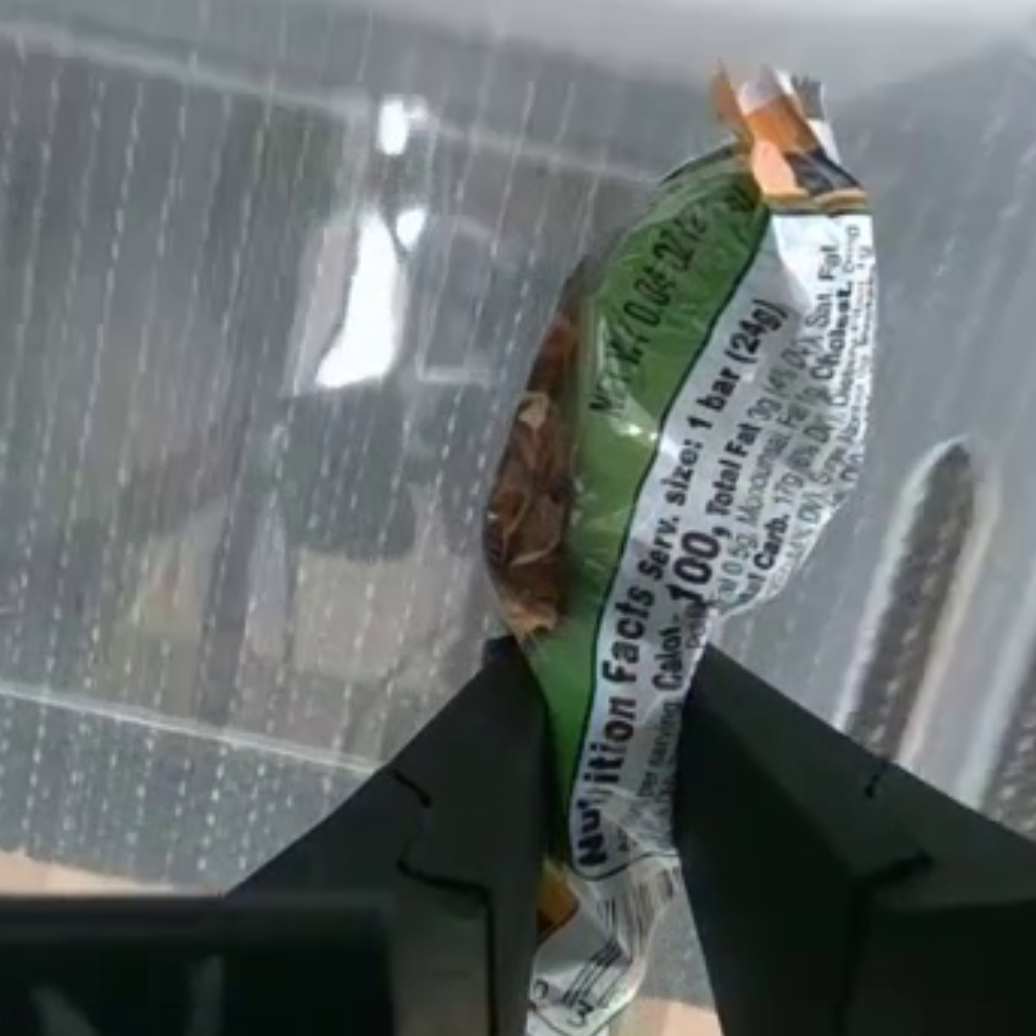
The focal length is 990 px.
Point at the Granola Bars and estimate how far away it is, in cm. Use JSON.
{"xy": [701, 410], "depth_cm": 8.2}
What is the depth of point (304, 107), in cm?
16.7
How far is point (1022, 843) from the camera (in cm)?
6.5
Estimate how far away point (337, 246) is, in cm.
17.2
